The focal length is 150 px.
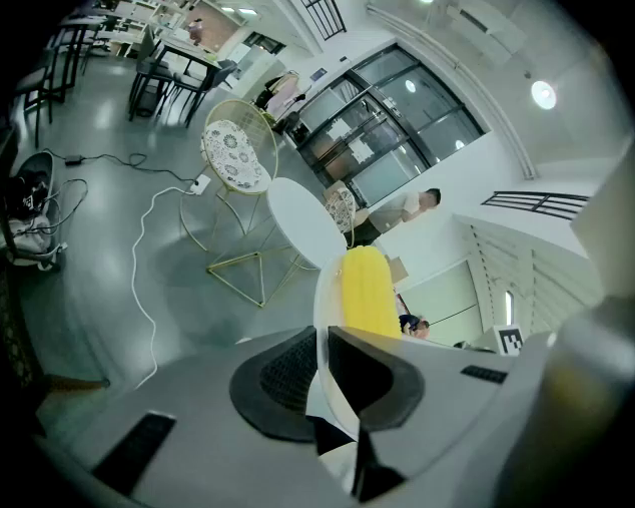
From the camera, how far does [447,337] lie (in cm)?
367.1

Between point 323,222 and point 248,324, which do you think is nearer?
point 323,222

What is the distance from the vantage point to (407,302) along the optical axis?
12.597 feet

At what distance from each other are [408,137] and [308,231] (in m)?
4.255

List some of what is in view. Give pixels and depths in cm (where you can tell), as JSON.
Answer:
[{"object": "corn", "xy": [367, 293], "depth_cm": 12.6}, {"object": "plate", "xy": [324, 299]}]

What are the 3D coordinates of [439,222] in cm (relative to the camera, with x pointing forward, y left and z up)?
(300.5, -290.0, 74.4)

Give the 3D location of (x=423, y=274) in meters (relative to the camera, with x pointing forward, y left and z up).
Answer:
(3.470, -2.757, -0.526)

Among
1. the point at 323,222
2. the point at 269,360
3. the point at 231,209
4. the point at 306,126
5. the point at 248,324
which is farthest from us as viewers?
the point at 306,126

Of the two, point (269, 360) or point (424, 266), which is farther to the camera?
point (424, 266)

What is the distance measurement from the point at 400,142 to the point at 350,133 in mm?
1292

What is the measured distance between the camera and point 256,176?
2.620 ft

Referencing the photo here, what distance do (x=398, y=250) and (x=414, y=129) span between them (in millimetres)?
3139

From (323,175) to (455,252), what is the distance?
4.019 metres

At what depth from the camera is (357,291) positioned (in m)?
0.127

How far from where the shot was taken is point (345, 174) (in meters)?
3.668

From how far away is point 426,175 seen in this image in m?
2.837

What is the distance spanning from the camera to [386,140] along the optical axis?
3.073 metres

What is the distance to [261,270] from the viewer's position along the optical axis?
1.098 metres
